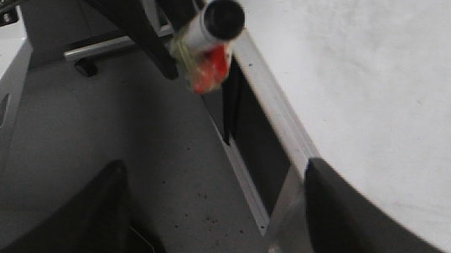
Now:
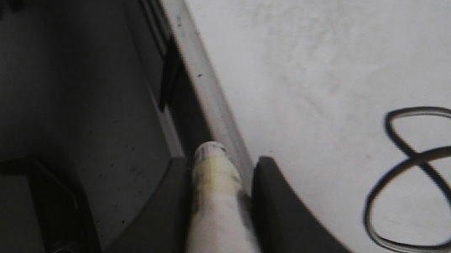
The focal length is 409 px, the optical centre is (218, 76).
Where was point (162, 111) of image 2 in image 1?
[227, 143]
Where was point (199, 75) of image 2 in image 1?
[250, 65]
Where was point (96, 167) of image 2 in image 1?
[172, 216]
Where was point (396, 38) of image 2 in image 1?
out of view
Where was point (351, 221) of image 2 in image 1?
[412, 170]
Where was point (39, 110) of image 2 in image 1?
hidden
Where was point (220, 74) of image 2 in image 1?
[267, 58]
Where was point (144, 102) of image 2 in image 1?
[212, 147]
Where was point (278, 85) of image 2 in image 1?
[322, 55]
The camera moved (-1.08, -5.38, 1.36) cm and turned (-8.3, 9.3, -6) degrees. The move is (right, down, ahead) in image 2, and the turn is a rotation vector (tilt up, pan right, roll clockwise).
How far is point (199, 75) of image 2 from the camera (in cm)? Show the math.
Same point in image 1: (250, 65)
Lens distortion: small
With the camera's turn undone = (250, 65) rotated by (8.3, -9.3, 6) degrees = (188, 5)
Disparity in y = 5 - 75 = -70 px
Pixels from centre = 5 - 76 = -71 px
Depth = (focal length * move down - pixels from centre * move ahead) / disparity = (409 * (-5.38) - (-71) * 1.36) / (-70) = (-2200.42 - (-96.56)) / (-70) = -2103.86 / (-70) = 30.1 cm
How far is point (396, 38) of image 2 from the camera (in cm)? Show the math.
Same point in image 1: out of view, so can't triangulate
Depth ~ 22.2 cm
